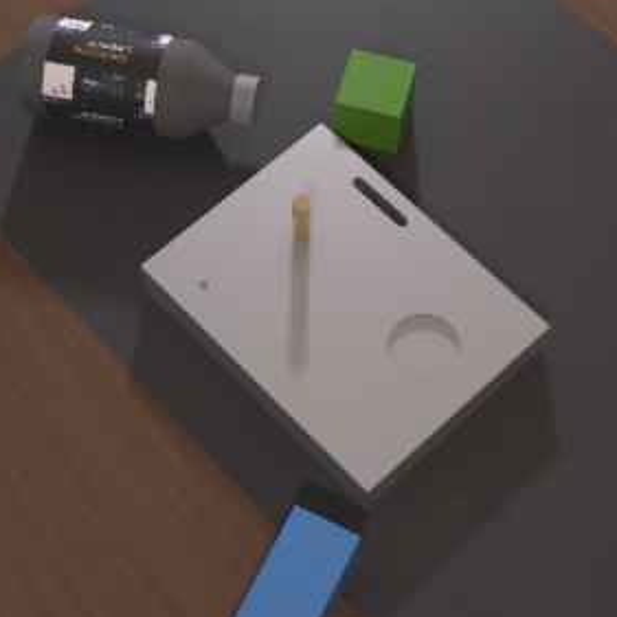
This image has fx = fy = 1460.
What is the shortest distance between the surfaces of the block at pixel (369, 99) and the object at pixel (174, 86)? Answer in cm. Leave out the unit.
4.7
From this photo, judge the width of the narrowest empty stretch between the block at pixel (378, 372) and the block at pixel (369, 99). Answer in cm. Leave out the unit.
1.0
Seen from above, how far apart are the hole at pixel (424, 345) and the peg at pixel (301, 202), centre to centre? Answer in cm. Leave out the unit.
9.8
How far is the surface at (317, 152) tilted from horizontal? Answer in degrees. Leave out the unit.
0
